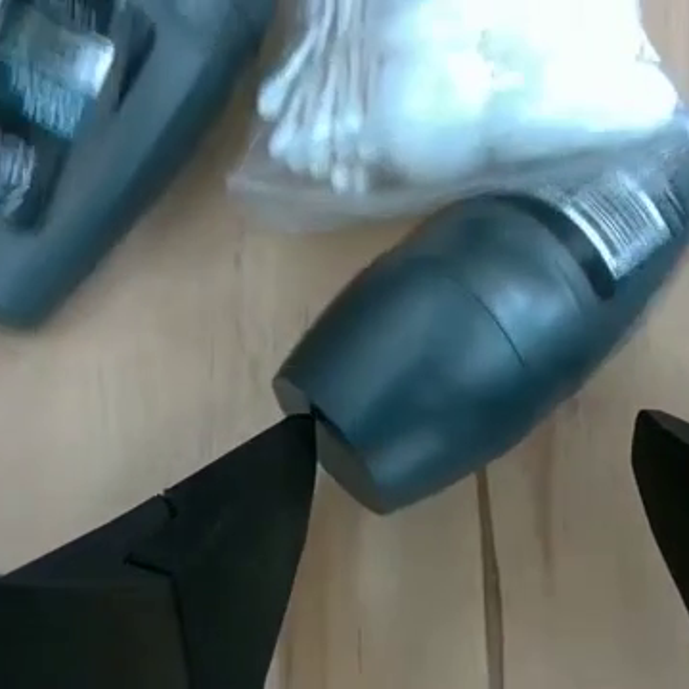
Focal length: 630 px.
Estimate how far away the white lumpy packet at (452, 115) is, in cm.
12.8
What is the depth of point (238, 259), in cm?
14.4
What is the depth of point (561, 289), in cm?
10.8
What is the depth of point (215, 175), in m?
0.149
